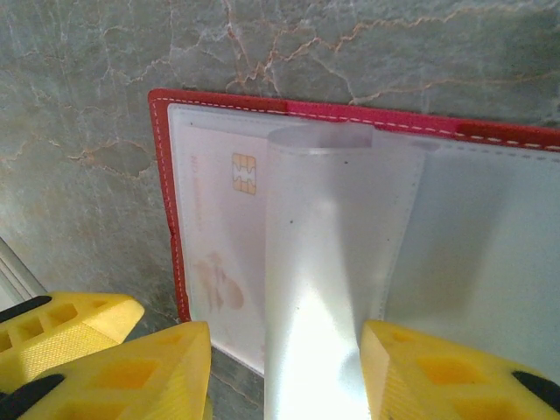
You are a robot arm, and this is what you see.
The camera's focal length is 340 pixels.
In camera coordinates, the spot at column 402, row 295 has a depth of 3.4 in.
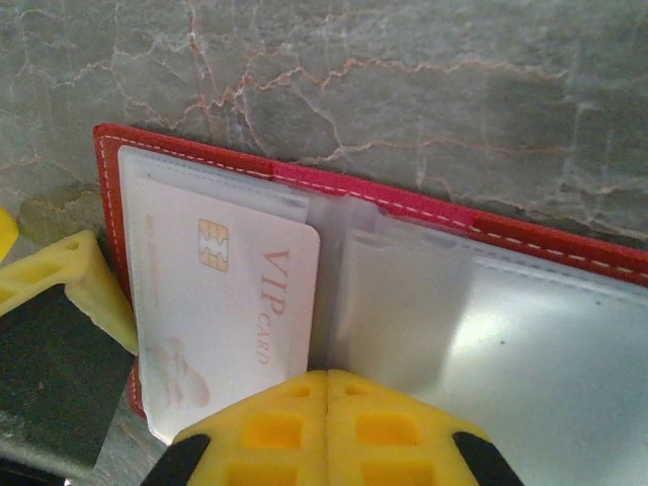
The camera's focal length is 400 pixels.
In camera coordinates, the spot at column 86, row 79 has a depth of 4.4 in.
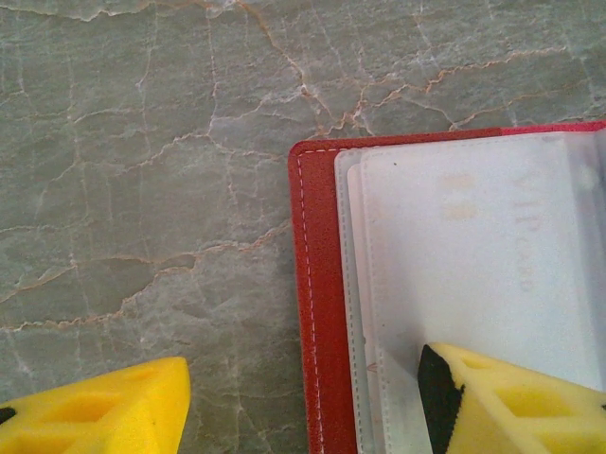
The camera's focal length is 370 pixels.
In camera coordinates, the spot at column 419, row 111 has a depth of 4.2 in.
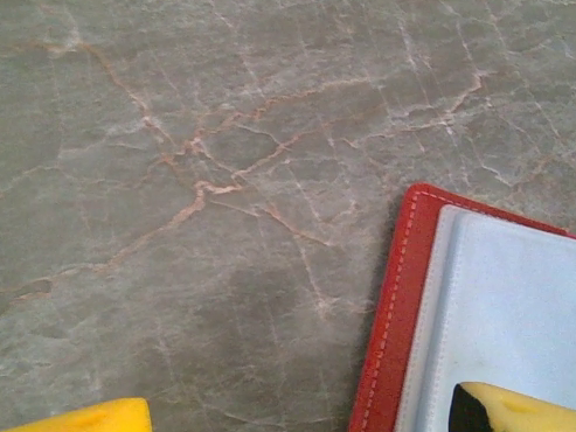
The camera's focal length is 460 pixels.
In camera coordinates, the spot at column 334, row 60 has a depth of 6.4 in.
